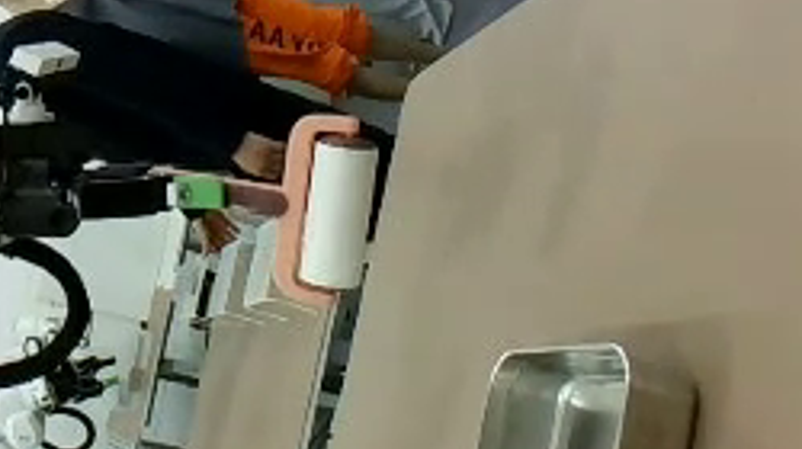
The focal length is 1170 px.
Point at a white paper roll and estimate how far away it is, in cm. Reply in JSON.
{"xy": [344, 171], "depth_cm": 80.0}
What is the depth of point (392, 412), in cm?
111.0
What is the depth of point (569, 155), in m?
0.877
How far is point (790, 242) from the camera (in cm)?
58.7
